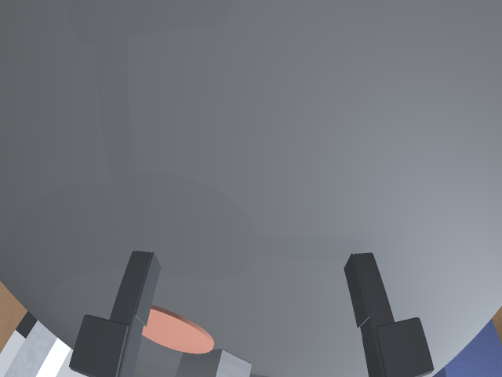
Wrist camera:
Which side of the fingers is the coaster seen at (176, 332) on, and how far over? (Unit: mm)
70 to the left
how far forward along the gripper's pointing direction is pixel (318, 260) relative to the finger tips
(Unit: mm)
9
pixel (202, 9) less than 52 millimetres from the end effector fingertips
no
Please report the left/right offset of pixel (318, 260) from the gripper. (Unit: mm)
35 to the right
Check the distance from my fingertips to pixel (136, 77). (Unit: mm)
96
